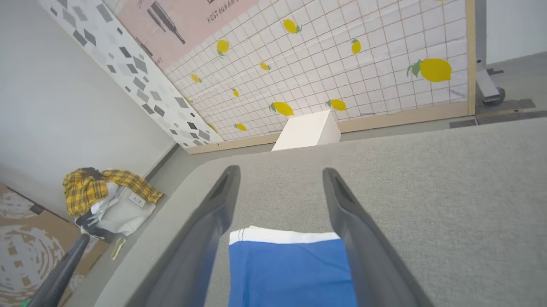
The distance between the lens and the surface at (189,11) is 0.82 m.
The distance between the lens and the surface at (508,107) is 0.66 m.
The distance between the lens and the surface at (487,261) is 0.18 m.
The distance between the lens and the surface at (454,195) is 0.23 m.
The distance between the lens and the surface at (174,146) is 2.11 m.
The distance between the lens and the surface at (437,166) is 0.27 m.
